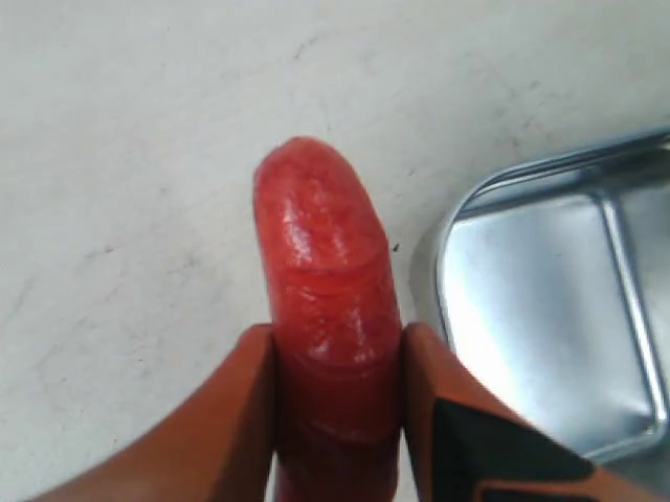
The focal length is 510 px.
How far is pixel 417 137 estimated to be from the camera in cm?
23.2

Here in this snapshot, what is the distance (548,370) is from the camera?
23.2 centimetres

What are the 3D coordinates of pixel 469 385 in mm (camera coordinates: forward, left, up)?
(88, -23, -27)

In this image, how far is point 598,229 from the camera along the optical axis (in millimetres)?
241

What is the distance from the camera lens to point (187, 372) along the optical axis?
0.674ft

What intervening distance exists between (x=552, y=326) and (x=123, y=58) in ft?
0.715

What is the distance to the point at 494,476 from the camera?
6.3 centimetres

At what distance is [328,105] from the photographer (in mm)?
226

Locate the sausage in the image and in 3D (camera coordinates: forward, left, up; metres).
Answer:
(327, 303), at (0.100, 0.001, -0.015)

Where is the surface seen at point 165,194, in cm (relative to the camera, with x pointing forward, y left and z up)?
(21.0, 6.8, 1.4)

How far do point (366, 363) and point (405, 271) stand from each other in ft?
0.428

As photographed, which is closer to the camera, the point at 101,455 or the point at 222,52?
the point at 101,455

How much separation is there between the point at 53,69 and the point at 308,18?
106mm

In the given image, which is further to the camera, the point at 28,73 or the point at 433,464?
the point at 28,73

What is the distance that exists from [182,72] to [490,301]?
0.542ft

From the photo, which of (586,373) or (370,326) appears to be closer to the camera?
(370,326)

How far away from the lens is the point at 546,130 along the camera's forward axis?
0.244 metres

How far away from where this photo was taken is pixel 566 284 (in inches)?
9.32
